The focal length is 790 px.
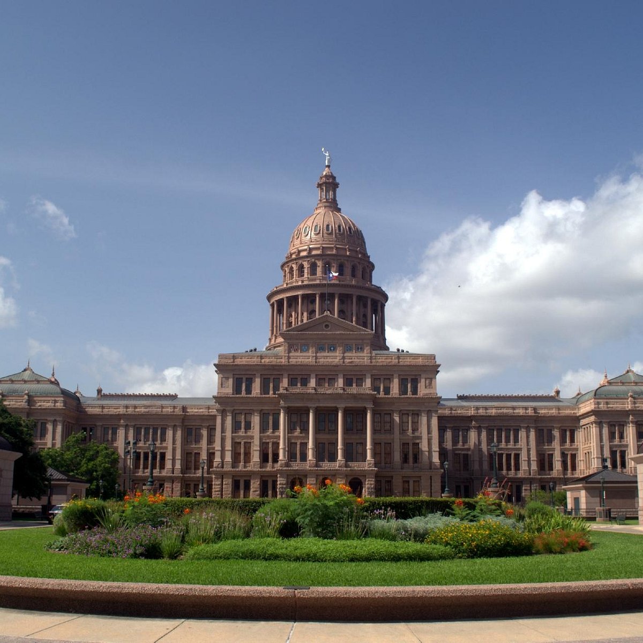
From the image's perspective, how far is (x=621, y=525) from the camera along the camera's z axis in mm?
48062

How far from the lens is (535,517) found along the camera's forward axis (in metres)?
30.2

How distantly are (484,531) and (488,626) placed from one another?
1000 cm

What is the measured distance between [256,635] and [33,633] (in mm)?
3732

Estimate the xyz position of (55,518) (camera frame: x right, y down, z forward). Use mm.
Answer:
(-10353, 7684, 30859)

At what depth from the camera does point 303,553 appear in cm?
2148

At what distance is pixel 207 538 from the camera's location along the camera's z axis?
24875mm

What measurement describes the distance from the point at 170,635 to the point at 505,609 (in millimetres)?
6135

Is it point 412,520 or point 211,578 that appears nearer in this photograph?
point 211,578

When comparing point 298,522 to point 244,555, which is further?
point 298,522

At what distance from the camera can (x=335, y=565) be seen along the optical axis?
20094 millimetres

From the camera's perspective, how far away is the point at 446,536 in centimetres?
2423

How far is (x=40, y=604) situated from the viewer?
1511 centimetres

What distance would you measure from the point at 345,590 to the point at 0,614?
646 cm

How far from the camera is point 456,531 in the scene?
2420 centimetres

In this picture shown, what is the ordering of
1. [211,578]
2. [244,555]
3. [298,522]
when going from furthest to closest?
[298,522] → [244,555] → [211,578]

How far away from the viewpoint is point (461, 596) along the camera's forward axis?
1446cm

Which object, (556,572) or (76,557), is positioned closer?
(556,572)

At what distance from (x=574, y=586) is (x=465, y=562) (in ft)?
20.7

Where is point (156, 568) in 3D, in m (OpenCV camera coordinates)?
(-3.92, 5.89, 18.88)

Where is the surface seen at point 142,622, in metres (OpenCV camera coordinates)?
(-3.22, 5.40, 14.23)

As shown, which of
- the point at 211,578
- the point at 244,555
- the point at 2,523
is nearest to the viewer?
the point at 211,578

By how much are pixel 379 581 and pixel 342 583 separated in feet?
2.77
